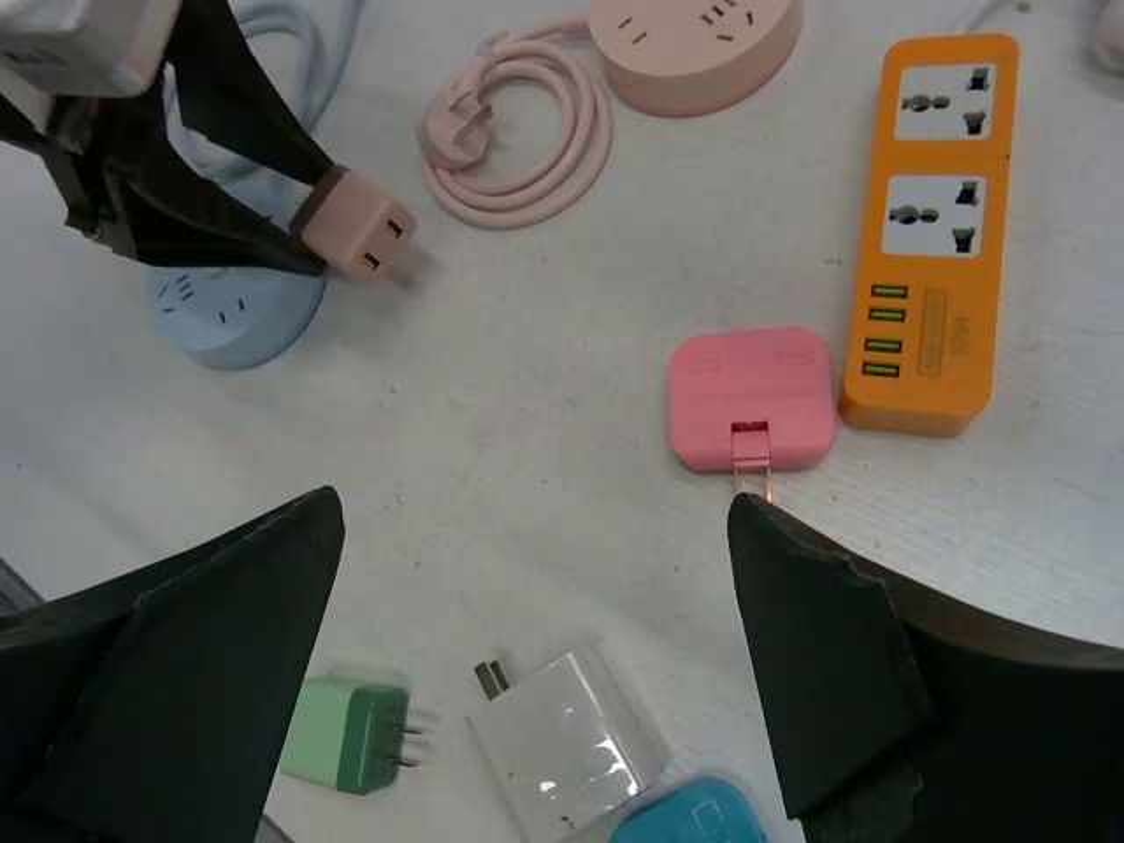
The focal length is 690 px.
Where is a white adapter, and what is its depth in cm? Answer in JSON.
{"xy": [571, 754], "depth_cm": 25.4}
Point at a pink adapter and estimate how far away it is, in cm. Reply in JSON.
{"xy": [750, 404], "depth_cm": 27.8}
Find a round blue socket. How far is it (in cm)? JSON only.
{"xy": [705, 812], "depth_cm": 24.6}
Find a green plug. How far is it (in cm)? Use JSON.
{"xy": [348, 729], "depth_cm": 28.5}
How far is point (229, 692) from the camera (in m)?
0.101
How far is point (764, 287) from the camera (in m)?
0.305
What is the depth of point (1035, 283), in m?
0.271
